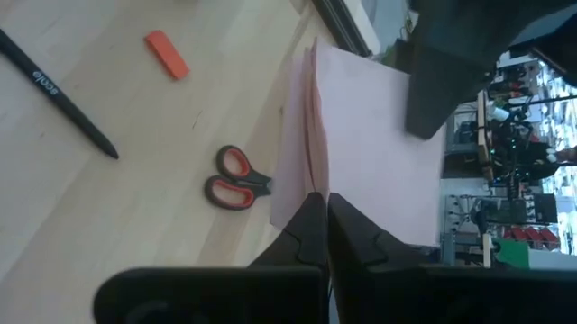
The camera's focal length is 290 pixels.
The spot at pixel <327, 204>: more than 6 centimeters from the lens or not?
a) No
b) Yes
b
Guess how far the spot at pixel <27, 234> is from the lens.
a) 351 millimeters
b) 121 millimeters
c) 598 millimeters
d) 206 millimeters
d
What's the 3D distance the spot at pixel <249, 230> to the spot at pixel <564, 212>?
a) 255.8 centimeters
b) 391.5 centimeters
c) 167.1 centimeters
b
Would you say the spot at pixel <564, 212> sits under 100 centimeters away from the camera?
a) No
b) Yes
a
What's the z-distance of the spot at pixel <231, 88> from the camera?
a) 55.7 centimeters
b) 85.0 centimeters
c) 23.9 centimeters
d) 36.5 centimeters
d
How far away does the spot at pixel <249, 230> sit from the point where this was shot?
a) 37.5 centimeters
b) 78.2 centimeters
a
